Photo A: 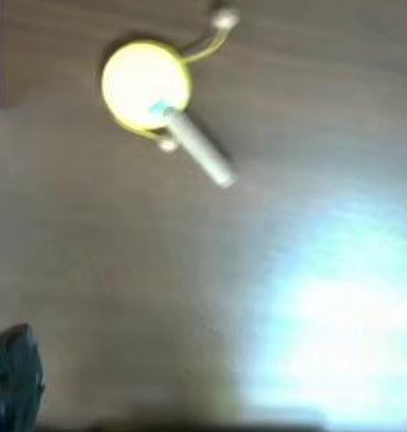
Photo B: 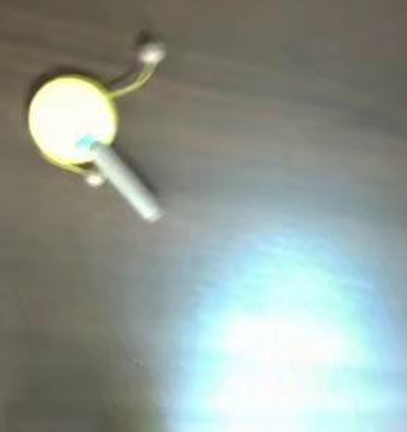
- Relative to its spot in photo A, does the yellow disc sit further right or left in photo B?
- Left.
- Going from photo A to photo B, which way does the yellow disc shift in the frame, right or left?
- Left.
